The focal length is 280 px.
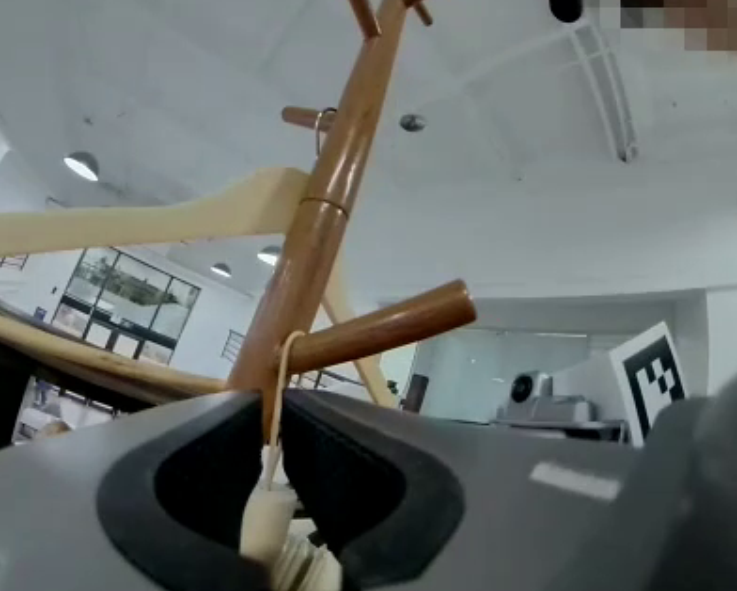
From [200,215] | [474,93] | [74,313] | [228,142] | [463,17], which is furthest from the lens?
[74,313]

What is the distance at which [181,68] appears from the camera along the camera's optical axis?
6.844 ft

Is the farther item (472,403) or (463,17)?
(472,403)

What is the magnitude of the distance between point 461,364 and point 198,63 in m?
5.76

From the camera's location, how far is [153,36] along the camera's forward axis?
1618 millimetres

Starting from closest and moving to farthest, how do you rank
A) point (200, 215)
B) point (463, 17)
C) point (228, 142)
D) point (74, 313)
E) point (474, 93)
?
point (200, 215)
point (463, 17)
point (474, 93)
point (228, 142)
point (74, 313)

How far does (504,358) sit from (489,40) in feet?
13.80

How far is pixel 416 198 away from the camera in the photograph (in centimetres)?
388.6

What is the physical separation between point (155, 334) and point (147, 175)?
361.6cm

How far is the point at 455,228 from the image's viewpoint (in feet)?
11.83

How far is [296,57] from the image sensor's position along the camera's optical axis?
2070mm

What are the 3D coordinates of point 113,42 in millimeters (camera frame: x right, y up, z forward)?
(-2626, 2819, 1511)

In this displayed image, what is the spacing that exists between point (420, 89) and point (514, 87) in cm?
82.9

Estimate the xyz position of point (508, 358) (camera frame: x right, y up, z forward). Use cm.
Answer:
(221.3, -100.2, 453.4)

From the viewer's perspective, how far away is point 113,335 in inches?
187.82

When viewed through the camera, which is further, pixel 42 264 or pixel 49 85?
pixel 42 264

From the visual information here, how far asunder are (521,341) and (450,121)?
134.70 inches

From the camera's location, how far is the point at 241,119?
288.3 cm

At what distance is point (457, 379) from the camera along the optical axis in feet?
16.29

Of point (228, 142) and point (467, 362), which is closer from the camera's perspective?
point (228, 142)

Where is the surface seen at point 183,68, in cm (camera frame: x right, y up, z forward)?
(-193.0, 256.4, 208.9)

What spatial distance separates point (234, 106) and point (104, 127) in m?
2.43

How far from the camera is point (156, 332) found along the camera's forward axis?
208.52 inches
